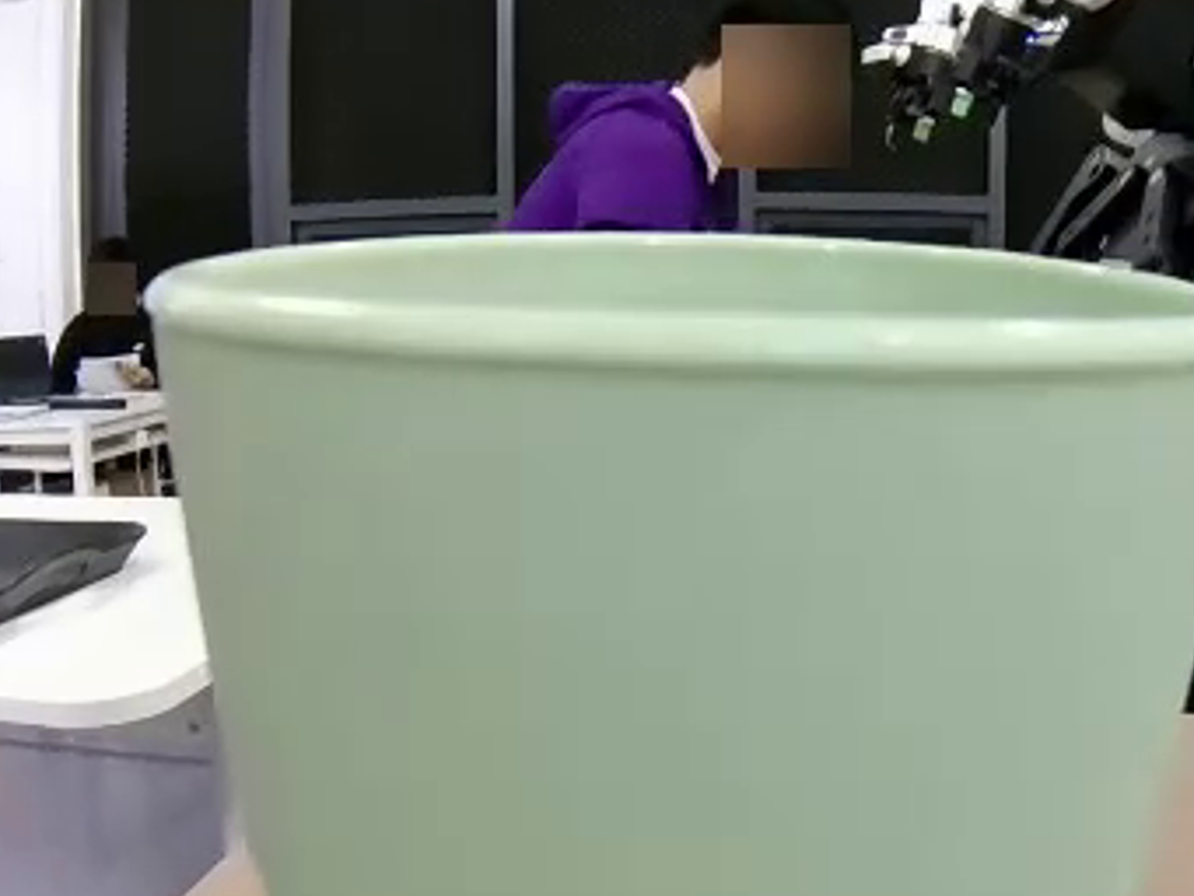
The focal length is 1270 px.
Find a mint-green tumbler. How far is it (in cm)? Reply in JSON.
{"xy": [702, 610], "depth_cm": 6.5}
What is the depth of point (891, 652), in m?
0.067
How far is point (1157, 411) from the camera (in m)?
0.068
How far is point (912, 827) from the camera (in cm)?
7.3
